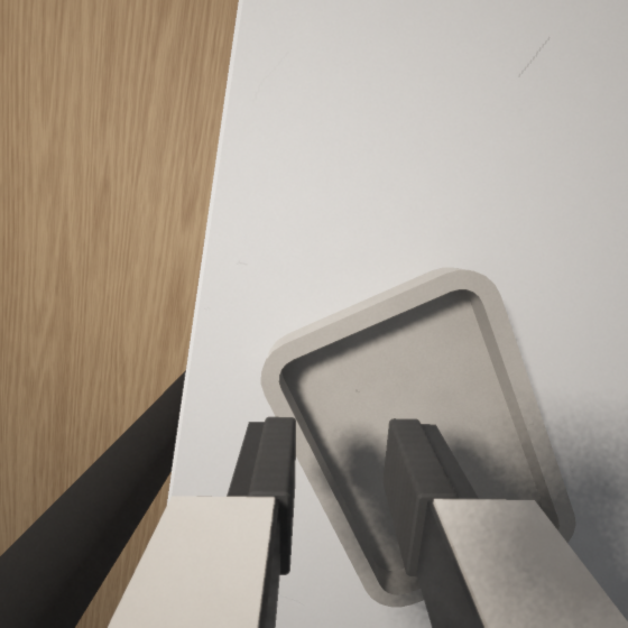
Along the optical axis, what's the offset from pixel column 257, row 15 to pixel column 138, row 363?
77.7 cm

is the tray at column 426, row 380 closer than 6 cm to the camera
no

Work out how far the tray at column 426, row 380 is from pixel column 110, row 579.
137.7 cm

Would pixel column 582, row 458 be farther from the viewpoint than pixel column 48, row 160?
no

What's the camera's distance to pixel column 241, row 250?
12.8 cm

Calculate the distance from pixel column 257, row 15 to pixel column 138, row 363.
92.8 cm

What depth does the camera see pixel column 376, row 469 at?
14.4 cm

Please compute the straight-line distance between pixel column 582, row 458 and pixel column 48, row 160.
106.8 cm

